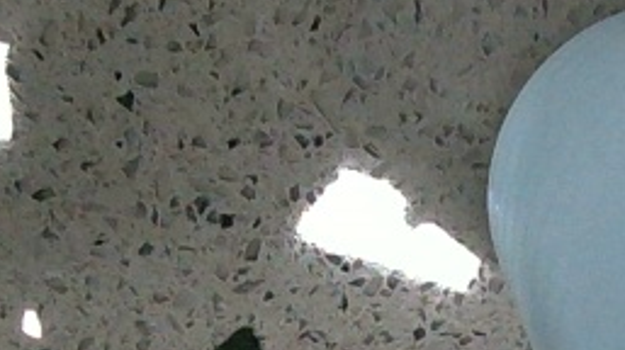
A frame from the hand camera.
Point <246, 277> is zero centimetres above the floor.
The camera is fourteen centimetres above the floor.
